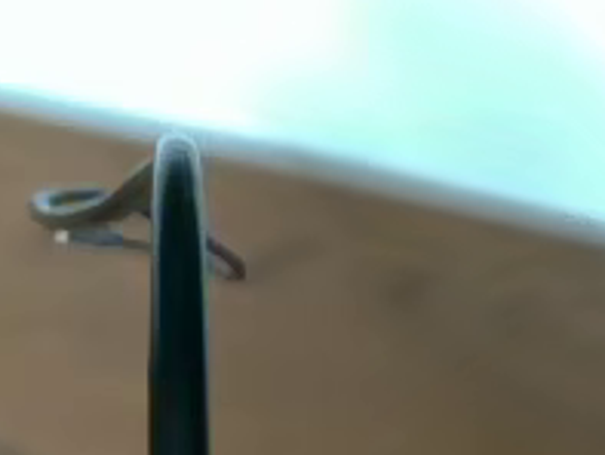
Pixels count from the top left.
From the viewpoint of this photo, the spot at pixel x=182, y=41 is 0.579 m away.
The spot at pixel x=465, y=327 and the spot at pixel x=443, y=161 are 0.105 m apart.
From the lens, the spot at pixel x=443, y=161 is about 0.649 m away.
Relative to the camera, the spot at pixel x=425, y=305 sits at a depth of 0.639 m.
